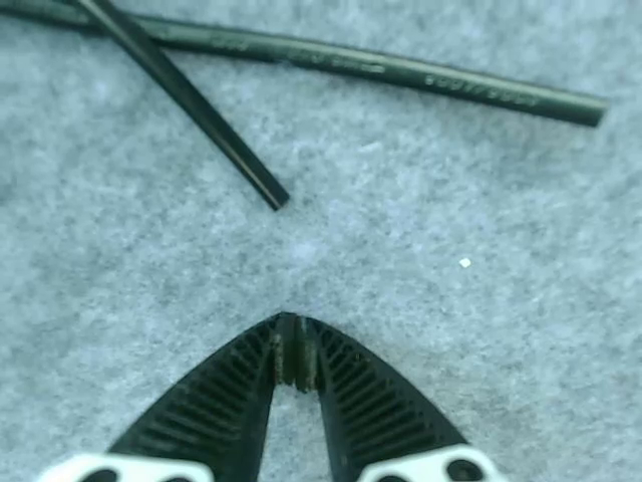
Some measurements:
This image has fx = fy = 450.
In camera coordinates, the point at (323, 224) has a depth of 10.2 centimetres.
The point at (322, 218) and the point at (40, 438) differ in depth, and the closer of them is the point at (322, 218).
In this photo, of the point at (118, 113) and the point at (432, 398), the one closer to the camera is the point at (118, 113).
